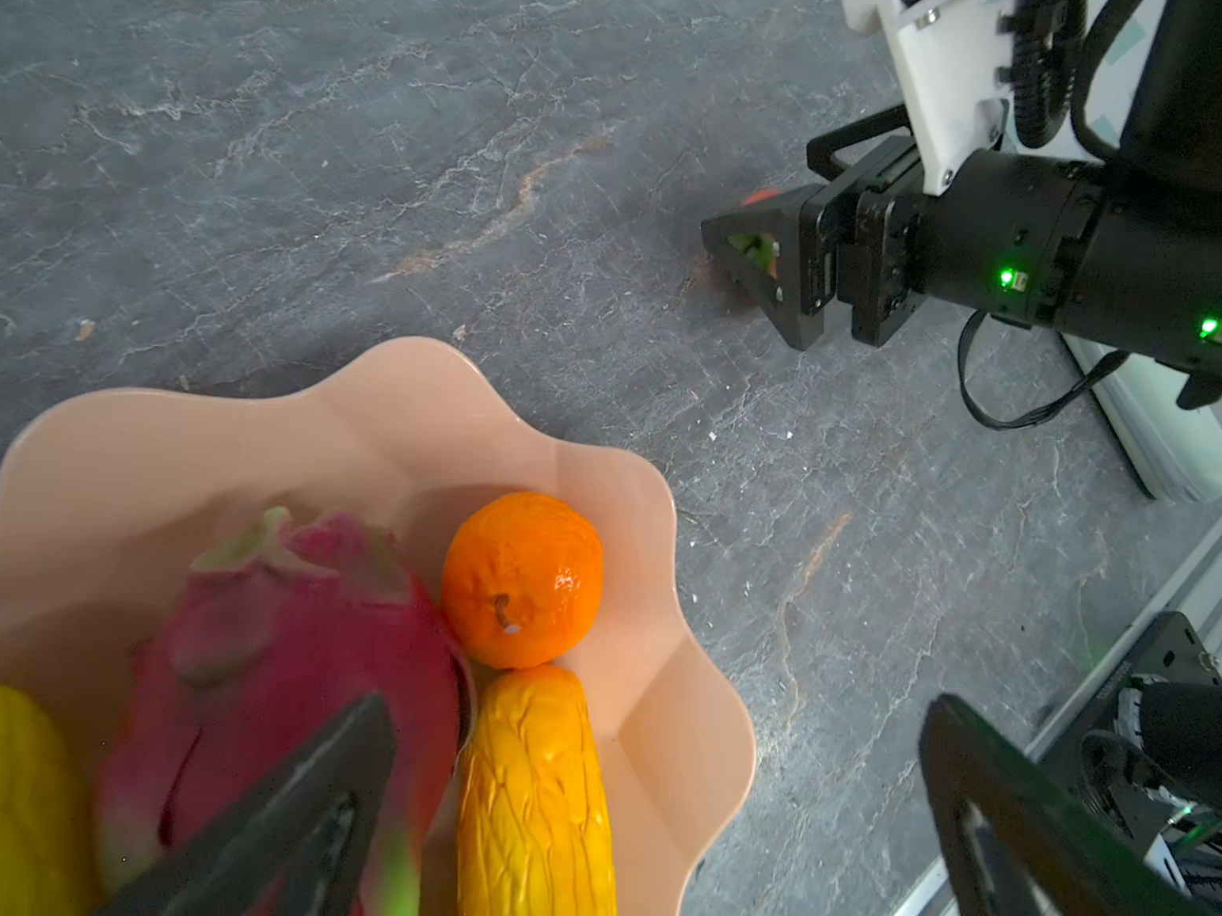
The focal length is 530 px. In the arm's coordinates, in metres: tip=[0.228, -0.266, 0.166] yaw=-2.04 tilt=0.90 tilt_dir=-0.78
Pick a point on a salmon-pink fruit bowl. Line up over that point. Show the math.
Salmon-pink fruit bowl: pixel (139, 475)
Where the gripper would land: (540, 691)
Error right in the picture: about -0.126 m
Error up in the picture: about 0.059 m
Picture right, in the arm's axes = (cos(yaw), sin(yaw)) = (cos(-2.04), sin(-2.04)) = (-0.452, -0.892)
Picture up, in the arm's axes = (-sin(yaw), cos(yaw)) = (0.892, -0.452)
Move = error right * picture right + error up * picture up = -0.126 * (-0.452, -0.892) + 0.059 * (0.892, -0.452) = (0.110, 0.086) m
New position = tip + move = (0.228, -0.266) + (0.110, 0.086) = (0.338, -0.180) m
Distance to move = sqrt(0.110^2 + 0.086^2) = 0.140 m
Lined up already (within 0.02 m)? 0.140 >= 0.02, so no
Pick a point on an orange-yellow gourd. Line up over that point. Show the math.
Orange-yellow gourd: pixel (535, 831)
Where the gripper would land: (540, 691)
Error right in the picture: about -0.001 m
Error up in the picture: about -0.034 m
Picture right, in the arm's axes = (cos(yaw), sin(yaw)) = (cos(-2.04), sin(-2.04)) = (-0.452, -0.892)
Picture up, in the arm's axes = (-sin(yaw), cos(yaw)) = (0.892, -0.452)
Move = error right * picture right + error up * picture up = -0.001 * (-0.452, -0.892) + (-0.034) * (0.892, -0.452) = (-0.030, 0.016) m
New position = tip + move = (0.228, -0.266) + (-0.030, 0.016) = (0.198, -0.250) m
Distance to move = sqrt((-0.030)^2 + 0.016^2) = 0.034 m
Lined up already (within 0.02 m)? 0.034 >= 0.02, so no
